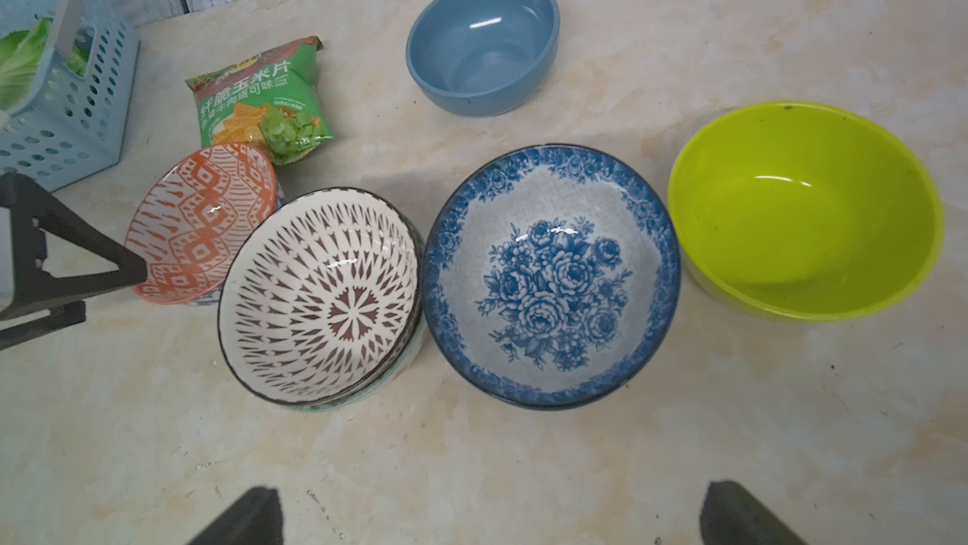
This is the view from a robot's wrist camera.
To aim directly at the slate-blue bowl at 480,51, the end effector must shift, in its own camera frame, up.
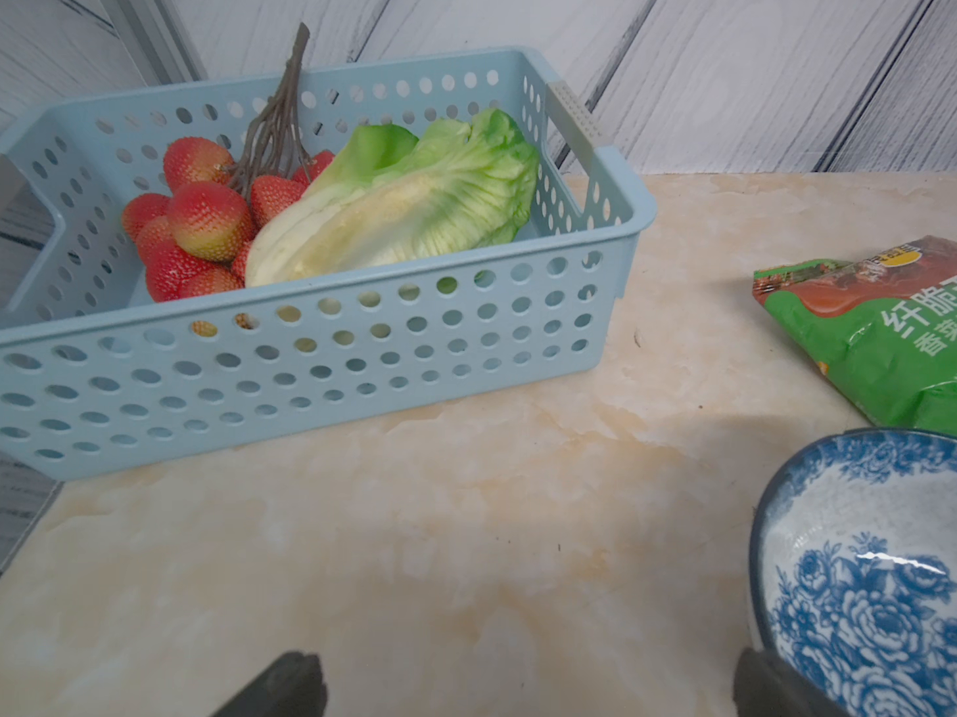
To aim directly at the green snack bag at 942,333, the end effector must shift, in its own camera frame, up.
